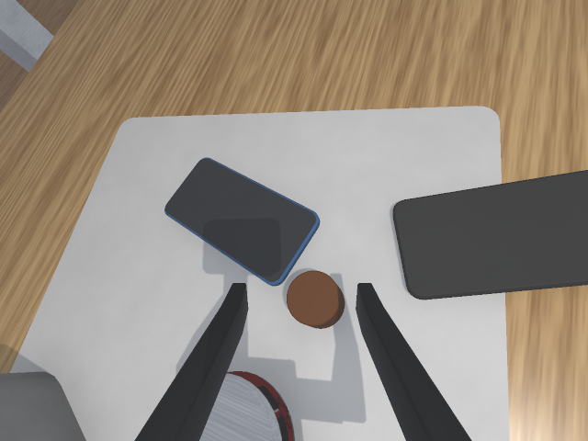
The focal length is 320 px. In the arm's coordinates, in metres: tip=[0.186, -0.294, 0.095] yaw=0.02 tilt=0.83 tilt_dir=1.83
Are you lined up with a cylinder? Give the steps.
Cylinder: pixel (315, 299)
Where the gripper would land if lowered vertically: (317, 306)
Error right in the picture ≈ -0.001 m
Error up in the picture ≈ 0.004 m
Picture right, in the arm's axes = (cos(yaw), sin(yaw)) = (cos(0.02), sin(0.02)) = (1.000, 0.020)
Picture up, in the arm's axes = (-sin(yaw), cos(yaw)) = (-0.020, 1.000)
Move = error right * picture right + error up * picture up = -0.001 * (1.000, 0.020) + 0.004 * (-0.020, 1.000) = (-0.001, 0.004) m
New position = tip + move = (0.186, -0.294) + (-0.001, 0.004) = (0.185, -0.290) m
Length of the move = sqrt((-0.001)^2 + 0.004^2) = 0.004 m
Lined up (within 0.02 m)? 0.004 < 0.02, so yes
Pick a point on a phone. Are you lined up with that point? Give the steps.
Phone: pixel (243, 220)
Where the gripper would land if lowered vertically: (317, 306)
Error right in the picture ≈ -0.067 m
Error up in the picture ≈ 0.077 m
Picture right, in the arm's axes = (cos(yaw), sin(yaw)) = (cos(0.02), sin(0.02)) = (1.000, 0.020)
Picture up, in the arm's axes = (-sin(yaw), cos(yaw)) = (-0.020, 1.000)
Move = error right * picture right + error up * picture up = -0.067 * (1.000, 0.020) + 0.077 * (-0.020, 1.000) = (-0.069, 0.076) m
New position = tip + move = (0.186, -0.294) + (-0.069, 0.076) = (0.117, -0.218) m
Length of the move = sqrt((-0.069)^2 + 0.076^2) = 0.103 m
Lined up (within 0.02 m)? 0.103 >= 0.02, so no
